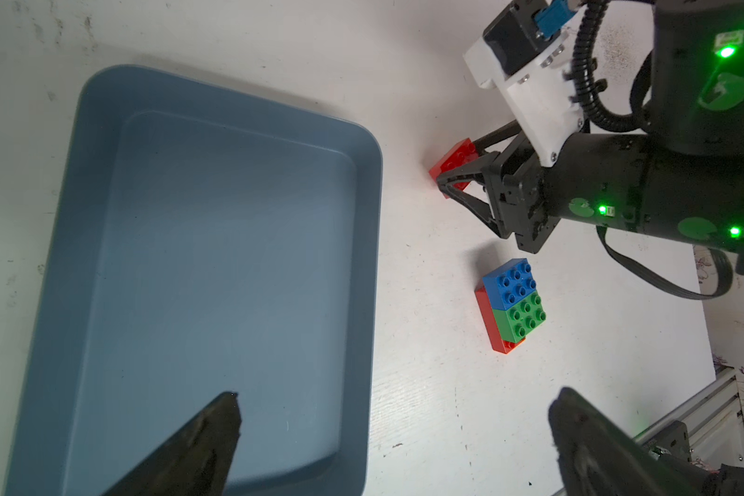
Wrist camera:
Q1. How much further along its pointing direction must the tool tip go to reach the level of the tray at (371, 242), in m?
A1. About 0.159 m.

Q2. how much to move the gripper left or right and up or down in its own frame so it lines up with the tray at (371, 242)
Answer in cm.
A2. Move the gripper 2.2 cm to the left and 3.7 cm down.

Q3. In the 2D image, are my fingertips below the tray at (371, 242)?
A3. Yes.

